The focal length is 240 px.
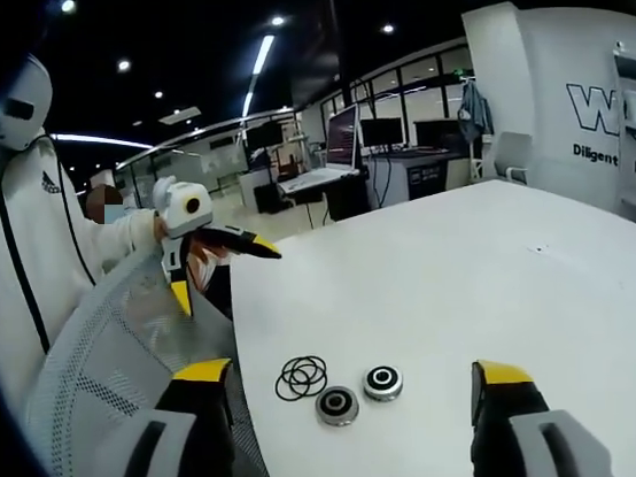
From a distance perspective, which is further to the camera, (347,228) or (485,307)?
(347,228)

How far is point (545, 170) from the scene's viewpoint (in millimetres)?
1345

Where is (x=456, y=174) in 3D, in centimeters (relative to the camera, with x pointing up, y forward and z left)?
(67.4, 211.6, -138.2)

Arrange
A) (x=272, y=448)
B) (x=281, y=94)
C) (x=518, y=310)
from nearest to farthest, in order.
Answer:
(x=272, y=448) → (x=518, y=310) → (x=281, y=94)

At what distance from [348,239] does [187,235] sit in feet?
1.24

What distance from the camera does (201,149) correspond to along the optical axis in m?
5.10

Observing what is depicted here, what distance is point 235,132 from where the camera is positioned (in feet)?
17.18

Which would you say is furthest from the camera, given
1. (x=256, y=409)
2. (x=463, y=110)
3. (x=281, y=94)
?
(x=281, y=94)

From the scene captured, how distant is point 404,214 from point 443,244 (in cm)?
22.8

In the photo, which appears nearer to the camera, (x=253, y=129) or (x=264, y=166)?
(x=253, y=129)

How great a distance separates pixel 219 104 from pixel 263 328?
5.38 metres

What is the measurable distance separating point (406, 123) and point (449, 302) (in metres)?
4.23

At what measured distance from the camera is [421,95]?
3201mm

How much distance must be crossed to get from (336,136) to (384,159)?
134.7 centimetres

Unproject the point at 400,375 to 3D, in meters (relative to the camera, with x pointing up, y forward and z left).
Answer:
(-0.139, 0.208, -0.080)

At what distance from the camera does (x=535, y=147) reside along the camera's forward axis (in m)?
1.41

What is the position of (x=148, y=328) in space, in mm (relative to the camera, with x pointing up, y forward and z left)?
(-101, 222, 204)

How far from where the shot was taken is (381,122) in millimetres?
2543

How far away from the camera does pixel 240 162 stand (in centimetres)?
530.7

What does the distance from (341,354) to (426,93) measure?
411.5 centimetres

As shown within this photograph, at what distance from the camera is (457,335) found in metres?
0.25

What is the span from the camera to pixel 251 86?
375.2cm

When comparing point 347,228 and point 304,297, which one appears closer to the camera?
point 304,297
